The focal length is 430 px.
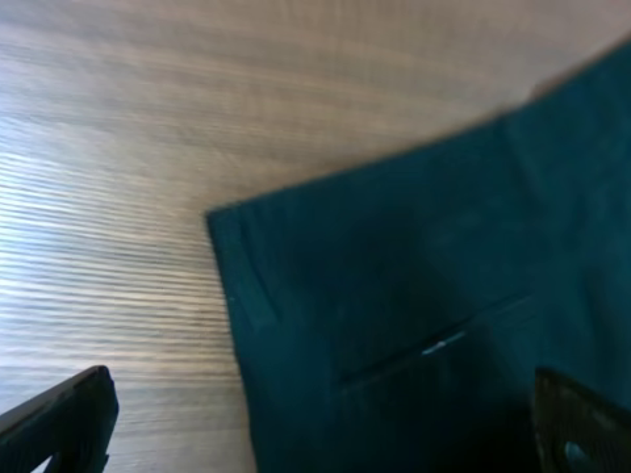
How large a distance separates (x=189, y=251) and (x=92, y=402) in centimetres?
10.1

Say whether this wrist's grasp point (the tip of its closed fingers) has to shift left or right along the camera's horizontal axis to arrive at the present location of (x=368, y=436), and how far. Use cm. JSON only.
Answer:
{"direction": "right", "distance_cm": 2.5}

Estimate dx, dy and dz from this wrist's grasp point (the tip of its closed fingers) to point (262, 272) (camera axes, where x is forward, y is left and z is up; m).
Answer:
(0.098, 0.025, 0.018)

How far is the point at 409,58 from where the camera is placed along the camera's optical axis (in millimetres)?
221

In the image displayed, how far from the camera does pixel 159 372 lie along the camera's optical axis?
0.178 m

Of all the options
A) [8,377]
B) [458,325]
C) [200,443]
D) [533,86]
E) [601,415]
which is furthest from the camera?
[533,86]

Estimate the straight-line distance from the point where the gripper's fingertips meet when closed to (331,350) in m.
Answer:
0.109

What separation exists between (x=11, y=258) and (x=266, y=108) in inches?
4.70

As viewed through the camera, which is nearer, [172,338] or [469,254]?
[172,338]

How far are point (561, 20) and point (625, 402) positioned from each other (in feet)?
0.787

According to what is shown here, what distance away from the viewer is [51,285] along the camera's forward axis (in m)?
0.167

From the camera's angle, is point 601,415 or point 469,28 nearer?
point 601,415

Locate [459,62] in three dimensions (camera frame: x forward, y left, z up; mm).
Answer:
(230, -79, 95)

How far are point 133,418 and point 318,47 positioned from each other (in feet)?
0.605

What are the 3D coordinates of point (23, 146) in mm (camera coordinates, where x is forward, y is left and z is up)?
(166, 113, 35)

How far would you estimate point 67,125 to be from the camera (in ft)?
0.562

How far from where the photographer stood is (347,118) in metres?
0.209

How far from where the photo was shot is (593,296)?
0.835 ft

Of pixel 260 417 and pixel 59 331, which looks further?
pixel 260 417

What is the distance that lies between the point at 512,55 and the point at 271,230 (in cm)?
17.4

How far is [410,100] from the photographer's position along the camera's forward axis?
0.722ft

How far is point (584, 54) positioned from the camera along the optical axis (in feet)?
0.850

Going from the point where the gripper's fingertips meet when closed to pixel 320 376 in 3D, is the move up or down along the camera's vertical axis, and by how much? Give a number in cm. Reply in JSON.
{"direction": "down", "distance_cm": 3.2}

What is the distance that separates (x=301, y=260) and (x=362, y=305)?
0.124ft

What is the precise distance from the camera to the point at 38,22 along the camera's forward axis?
0.555 feet

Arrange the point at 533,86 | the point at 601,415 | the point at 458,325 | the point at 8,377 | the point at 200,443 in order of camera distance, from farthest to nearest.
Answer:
the point at 533,86 → the point at 458,325 → the point at 200,443 → the point at 8,377 → the point at 601,415

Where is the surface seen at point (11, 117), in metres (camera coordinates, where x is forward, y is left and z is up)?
(0.165, 0.117, 0.046)
